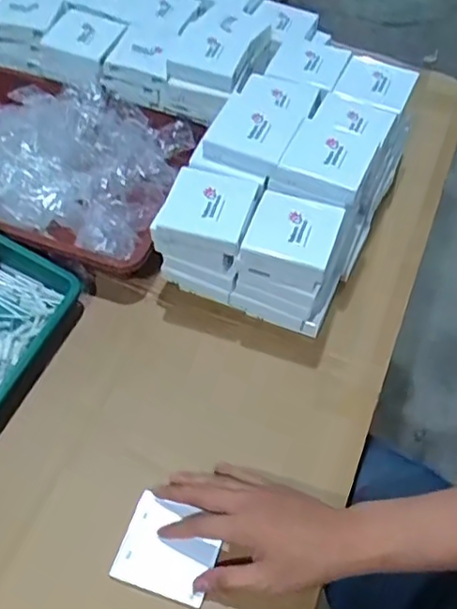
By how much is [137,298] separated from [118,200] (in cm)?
12.5

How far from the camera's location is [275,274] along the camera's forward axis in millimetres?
608

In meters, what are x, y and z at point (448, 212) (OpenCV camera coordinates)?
(0.543, -0.220, 1.568)

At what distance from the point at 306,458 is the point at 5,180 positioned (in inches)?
17.98

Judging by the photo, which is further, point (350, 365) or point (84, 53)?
point (84, 53)

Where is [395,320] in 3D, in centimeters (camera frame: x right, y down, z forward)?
(21.7, 2.4, 80.1)

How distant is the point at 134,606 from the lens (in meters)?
0.570

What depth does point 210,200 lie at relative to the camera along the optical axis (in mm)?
615

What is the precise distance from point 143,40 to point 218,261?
1.055 feet

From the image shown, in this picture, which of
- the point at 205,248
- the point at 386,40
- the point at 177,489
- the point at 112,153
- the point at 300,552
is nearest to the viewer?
the point at 300,552

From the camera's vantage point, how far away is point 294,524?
18.68 inches

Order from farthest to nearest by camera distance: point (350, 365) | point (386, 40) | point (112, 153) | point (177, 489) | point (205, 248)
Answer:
1. point (386, 40)
2. point (112, 153)
3. point (350, 365)
4. point (205, 248)
5. point (177, 489)

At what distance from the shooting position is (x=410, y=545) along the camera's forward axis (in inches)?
17.74

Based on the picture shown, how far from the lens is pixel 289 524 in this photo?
0.476 meters

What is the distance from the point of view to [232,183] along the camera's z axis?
0.627 metres

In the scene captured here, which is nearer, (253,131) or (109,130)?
(253,131)

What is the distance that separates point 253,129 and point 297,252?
0.475 ft

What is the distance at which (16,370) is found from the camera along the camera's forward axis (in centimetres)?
61.3

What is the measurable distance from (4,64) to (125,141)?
21.8cm

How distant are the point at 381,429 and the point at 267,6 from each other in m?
0.992

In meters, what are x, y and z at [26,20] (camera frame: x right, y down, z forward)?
(-0.255, -0.352, 0.804)

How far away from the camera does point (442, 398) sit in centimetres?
156.7
